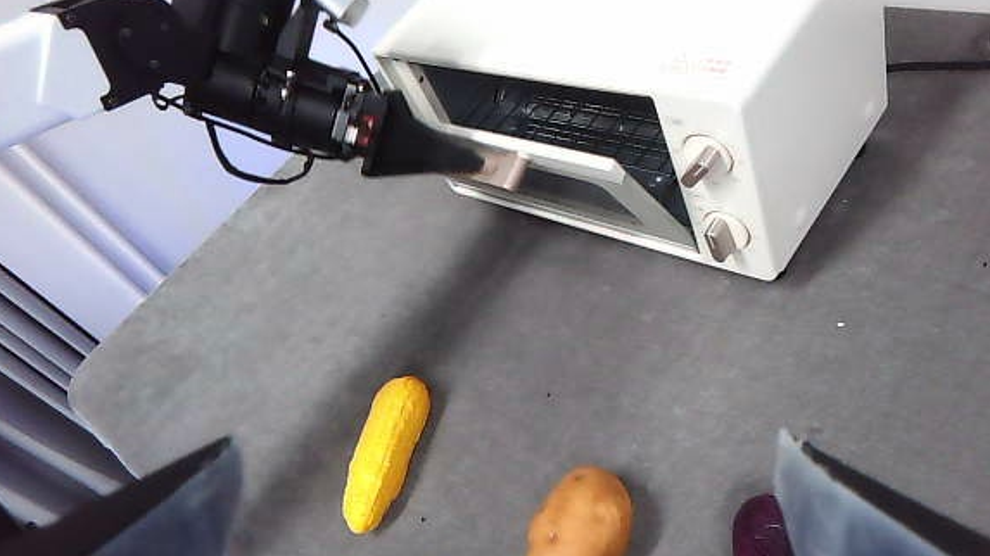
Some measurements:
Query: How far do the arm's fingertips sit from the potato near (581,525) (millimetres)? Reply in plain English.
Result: The distance from the fingertips to the potato near (581,525) is 37 millimetres.
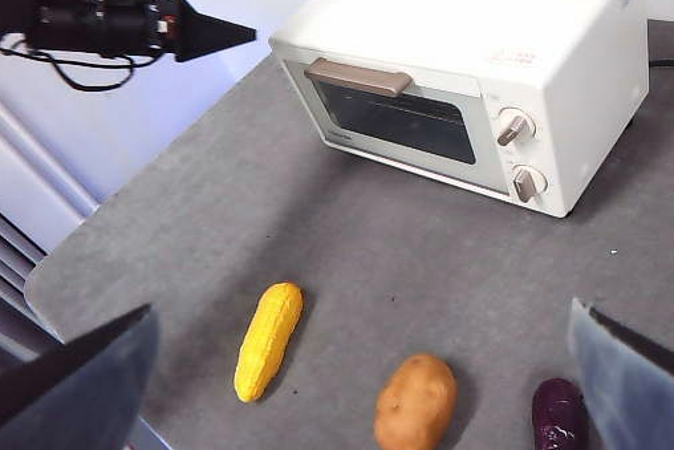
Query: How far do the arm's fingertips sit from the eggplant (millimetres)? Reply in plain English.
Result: The distance from the fingertips to the eggplant is 400 millimetres.
